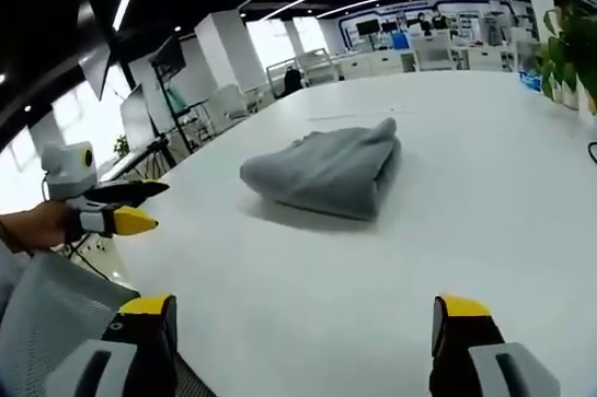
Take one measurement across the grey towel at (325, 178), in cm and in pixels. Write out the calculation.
Real size: about 19.1 cm
Opposite edges: (256, 191), (391, 166)
Apparent size = sqrt((391 - 256)^2 + (191 - 166)^2) = 137 px
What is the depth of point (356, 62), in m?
2.472
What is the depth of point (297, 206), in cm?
28.7
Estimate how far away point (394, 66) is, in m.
2.208
